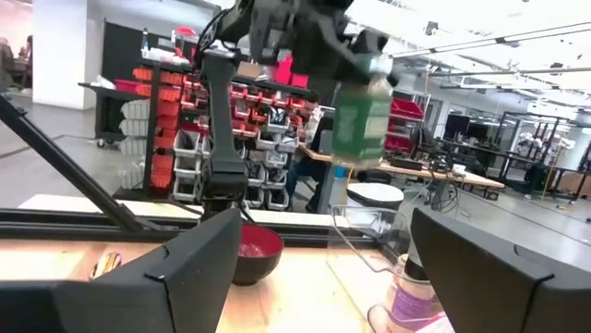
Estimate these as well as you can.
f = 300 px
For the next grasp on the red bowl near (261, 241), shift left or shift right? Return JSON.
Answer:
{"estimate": "left"}
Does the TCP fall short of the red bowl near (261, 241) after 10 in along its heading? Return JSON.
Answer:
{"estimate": true}
